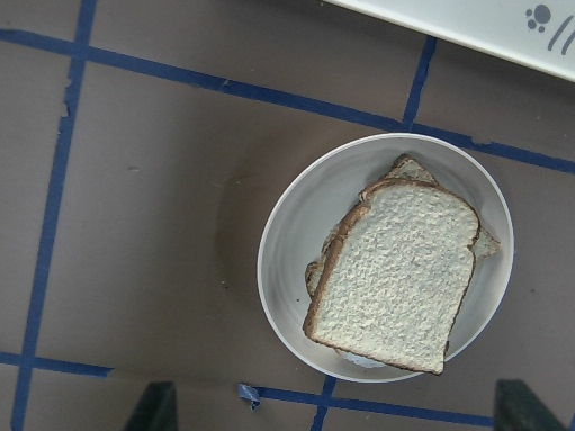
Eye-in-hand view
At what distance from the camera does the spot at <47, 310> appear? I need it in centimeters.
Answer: approx. 39.7 cm
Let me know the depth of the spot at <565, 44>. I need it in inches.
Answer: approx. 15.4 in
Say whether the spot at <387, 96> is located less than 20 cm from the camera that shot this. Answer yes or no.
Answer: no
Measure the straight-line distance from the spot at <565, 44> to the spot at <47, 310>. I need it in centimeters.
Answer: approx. 44.0 cm
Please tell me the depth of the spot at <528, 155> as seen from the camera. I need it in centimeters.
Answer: approx. 41.3 cm
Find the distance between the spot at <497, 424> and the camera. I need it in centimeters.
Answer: approx. 14.4 cm
